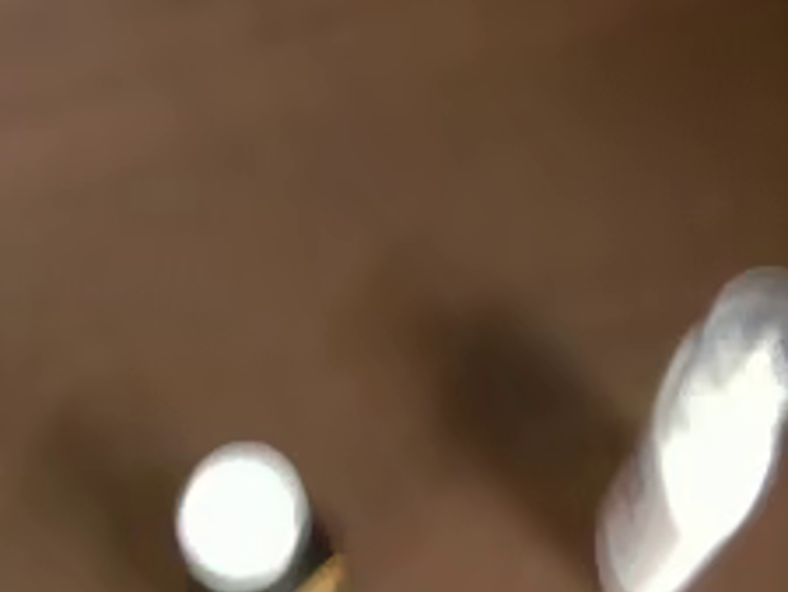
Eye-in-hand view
Which side of the image should the white cap @ [239, 516] move toward to become horizontally centred?
A. right
B. left
A.

If the robot picked up the bottle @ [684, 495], would it need to carry it left or right to reach the white cap @ [239, 516]?
A. left
B. right
A.

Can you tell me if the white cap @ [239, 516] is narrow enough for a gripper that opens to 20 mm?
A. No
B. Yes
A.

